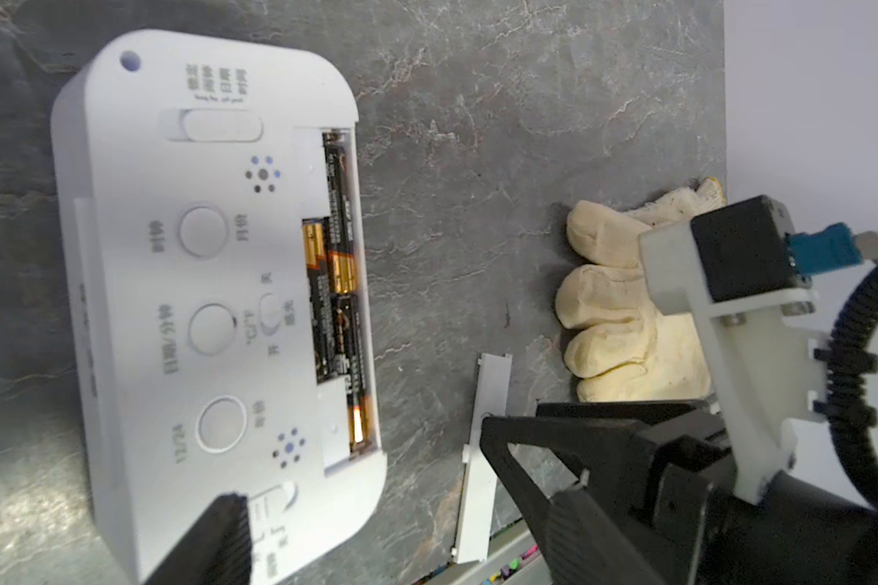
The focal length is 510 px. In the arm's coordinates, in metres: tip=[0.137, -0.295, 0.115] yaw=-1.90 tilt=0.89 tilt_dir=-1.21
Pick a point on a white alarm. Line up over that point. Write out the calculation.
White alarm: pixel (202, 130)
Where the gripper would land: (253, 450)
Offset right in the picture: about -0.014 m
Offset up in the picture: about 0.075 m
Picture right, in the arm's axes = (cos(yaw), sin(yaw)) = (cos(-1.90), sin(-1.90)) = (-0.323, -0.946)
Picture up, in the arm's axes = (-sin(yaw), cos(yaw)) = (0.946, -0.323)
Move = offset right * picture right + offset up * picture up = -0.014 * (-0.323, -0.946) + 0.075 * (0.946, -0.323) = (0.075, -0.011) m
Target = tip + move = (0.137, -0.295) + (0.075, -0.011) = (0.212, -0.306) m
Length of the move = sqrt(0.075^2 + (-0.011)^2) = 0.076 m
Lined up before the move (within 0.02 m)? 0.076 >= 0.02, so no
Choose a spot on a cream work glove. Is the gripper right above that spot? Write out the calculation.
Cream work glove: pixel (633, 358)
Where the gripper would land: (253, 450)
Offset right in the picture: about 0.301 m
Offset up in the picture: about -0.020 m, after correcting for the viewing angle (in raw pixels, the point is above the landing spot)
Picture right, in the arm's axes = (cos(yaw), sin(yaw)) = (cos(-1.90), sin(-1.90)) = (-0.323, -0.946)
Picture up, in the arm's axes = (-sin(yaw), cos(yaw)) = (0.946, -0.323)
Move = offset right * picture right + offset up * picture up = 0.301 * (-0.323, -0.946) + (-0.020) * (0.946, -0.323) = (-0.116, -0.278) m
Target = tip + move = (0.137, -0.295) + (-0.116, -0.278) = (0.021, -0.573) m
Length of the move = sqrt((-0.116)^2 + (-0.278)^2) = 0.301 m
Lined up (within 0.02 m)? 0.301 >= 0.02, so no
